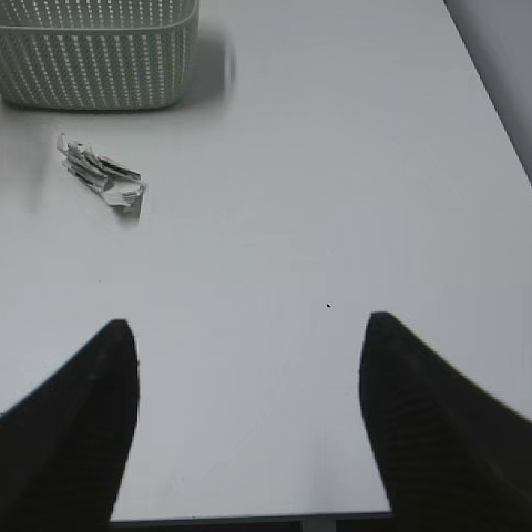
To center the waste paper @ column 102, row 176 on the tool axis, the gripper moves 113 mm left and 57 mm down.
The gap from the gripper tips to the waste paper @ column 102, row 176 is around 347 mm.
